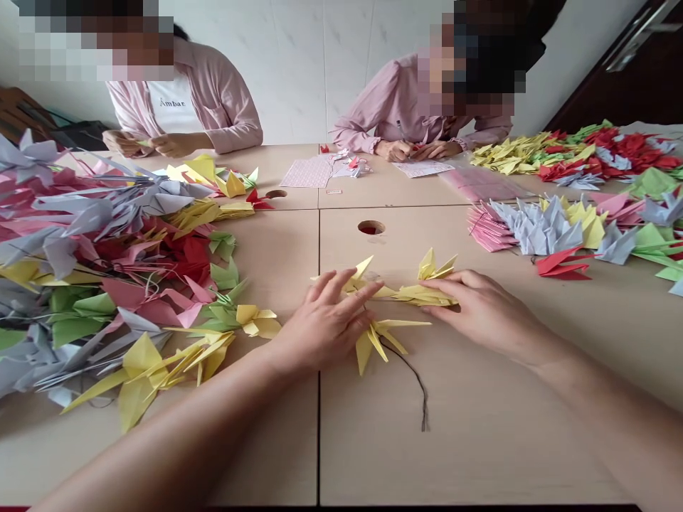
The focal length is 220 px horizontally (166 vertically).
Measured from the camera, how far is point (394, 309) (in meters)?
0.313

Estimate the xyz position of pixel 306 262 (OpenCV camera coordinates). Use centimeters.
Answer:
(-6.0, 1.6, 37.3)

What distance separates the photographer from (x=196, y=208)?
345 millimetres

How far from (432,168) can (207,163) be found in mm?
615

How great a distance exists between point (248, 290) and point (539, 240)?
49.3 centimetres

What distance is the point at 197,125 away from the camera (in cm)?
71.4

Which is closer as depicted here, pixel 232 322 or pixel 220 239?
pixel 232 322

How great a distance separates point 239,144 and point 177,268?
0.702 m

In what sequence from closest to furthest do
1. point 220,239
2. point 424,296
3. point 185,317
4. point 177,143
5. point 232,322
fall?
point 185,317
point 232,322
point 424,296
point 220,239
point 177,143

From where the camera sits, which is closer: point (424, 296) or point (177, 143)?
point (424, 296)

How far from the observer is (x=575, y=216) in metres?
0.433

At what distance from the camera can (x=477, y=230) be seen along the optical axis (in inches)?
17.25

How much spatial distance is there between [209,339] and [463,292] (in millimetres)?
300

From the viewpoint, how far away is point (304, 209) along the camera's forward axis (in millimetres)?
496

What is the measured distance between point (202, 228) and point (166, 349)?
0.874 ft

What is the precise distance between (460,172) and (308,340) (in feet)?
2.132

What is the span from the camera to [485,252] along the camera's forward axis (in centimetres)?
40.2

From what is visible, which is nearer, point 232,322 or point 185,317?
point 185,317

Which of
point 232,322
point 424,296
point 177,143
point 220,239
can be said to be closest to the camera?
point 232,322

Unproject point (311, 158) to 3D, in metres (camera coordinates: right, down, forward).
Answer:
(-0.097, -0.410, 0.709)

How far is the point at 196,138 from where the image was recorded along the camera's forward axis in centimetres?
66.1

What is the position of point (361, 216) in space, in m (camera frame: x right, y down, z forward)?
(0.040, -0.110, 0.476)

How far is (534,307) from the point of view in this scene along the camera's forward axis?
32.4cm
